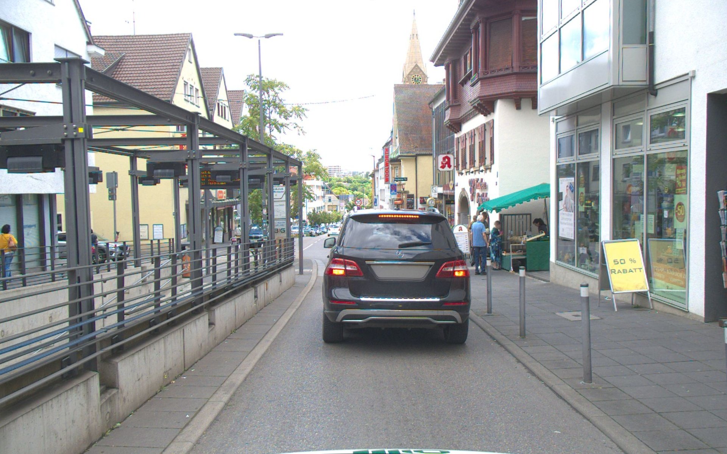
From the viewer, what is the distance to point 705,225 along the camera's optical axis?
28.7 feet

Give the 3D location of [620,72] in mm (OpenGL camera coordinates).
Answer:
(4140, 2374, -10090)

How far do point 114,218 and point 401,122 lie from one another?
29.5 metres

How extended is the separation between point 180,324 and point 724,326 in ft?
23.1

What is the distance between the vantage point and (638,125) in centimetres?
1084

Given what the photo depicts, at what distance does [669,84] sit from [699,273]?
2.88 meters

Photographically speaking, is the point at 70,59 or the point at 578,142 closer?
the point at 70,59

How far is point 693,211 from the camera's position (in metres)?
9.01

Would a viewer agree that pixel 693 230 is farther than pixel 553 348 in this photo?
Yes

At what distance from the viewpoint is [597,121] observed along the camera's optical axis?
40.7ft

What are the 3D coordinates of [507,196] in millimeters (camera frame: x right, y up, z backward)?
(4417, 826, -19575)

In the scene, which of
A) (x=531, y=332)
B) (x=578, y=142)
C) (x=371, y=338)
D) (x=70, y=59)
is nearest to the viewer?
(x=70, y=59)

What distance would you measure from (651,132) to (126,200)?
3387 centimetres

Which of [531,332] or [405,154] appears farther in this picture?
[405,154]

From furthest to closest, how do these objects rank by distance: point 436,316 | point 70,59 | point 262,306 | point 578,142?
1. point 578,142
2. point 262,306
3. point 436,316
4. point 70,59

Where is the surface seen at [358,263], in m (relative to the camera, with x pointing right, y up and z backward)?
(-0.14, -0.47, -7.39)

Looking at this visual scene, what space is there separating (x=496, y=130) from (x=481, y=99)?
3.81 ft

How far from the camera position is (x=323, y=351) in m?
7.55

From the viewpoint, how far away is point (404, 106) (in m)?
59.7

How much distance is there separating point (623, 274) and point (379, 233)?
5.07 m

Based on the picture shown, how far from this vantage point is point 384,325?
756cm

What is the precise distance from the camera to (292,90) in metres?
25.0

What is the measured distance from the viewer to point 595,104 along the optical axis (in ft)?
41.1
